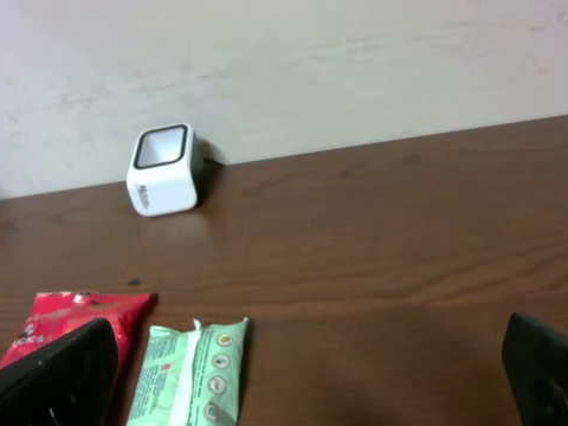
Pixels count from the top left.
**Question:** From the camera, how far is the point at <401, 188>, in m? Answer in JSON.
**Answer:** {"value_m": 0.463}

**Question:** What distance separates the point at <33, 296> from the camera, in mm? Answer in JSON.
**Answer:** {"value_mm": 433}

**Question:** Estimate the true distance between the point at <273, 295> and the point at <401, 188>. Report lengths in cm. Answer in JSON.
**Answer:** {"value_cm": 21.5}

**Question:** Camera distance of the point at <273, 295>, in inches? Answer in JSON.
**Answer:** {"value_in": 13.9}

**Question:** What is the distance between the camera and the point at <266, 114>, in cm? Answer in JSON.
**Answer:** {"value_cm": 58.6}

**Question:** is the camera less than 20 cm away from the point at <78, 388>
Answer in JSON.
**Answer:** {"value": true}

